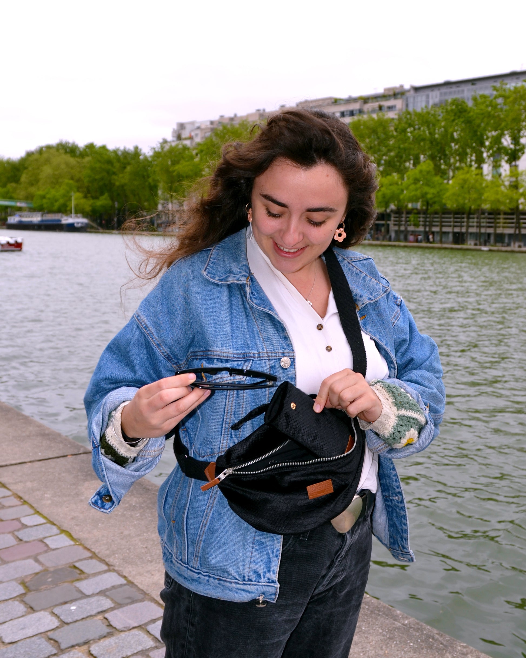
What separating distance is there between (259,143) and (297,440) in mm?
753

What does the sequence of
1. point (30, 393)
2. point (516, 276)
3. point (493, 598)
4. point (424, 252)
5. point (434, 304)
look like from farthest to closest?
point (424, 252), point (516, 276), point (434, 304), point (30, 393), point (493, 598)

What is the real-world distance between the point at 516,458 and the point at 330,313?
6109 mm

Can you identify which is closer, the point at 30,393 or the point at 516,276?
the point at 30,393

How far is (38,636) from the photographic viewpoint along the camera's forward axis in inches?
110

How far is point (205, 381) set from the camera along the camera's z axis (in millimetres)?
1483

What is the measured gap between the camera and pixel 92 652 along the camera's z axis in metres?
2.70

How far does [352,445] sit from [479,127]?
66417 mm

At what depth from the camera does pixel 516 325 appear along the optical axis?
1603cm

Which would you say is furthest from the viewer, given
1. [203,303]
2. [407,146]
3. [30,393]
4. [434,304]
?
[407,146]

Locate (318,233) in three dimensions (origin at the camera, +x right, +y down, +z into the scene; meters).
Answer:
(0.14, -0.25, 1.74)

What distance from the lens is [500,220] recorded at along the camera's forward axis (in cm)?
6488

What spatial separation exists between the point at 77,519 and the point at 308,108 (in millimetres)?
2946

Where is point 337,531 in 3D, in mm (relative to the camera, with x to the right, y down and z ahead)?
(185, 504, 1687)

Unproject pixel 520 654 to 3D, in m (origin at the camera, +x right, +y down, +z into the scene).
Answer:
(1.53, 1.94, 4.02)

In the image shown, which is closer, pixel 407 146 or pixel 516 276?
pixel 516 276

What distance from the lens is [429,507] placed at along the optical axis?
19.5 ft

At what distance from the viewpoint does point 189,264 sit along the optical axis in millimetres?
1688

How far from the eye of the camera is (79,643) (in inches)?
109

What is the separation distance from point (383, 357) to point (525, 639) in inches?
126

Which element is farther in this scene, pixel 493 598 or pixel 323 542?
pixel 493 598

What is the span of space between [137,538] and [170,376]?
7.89ft

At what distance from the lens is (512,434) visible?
26.1 feet
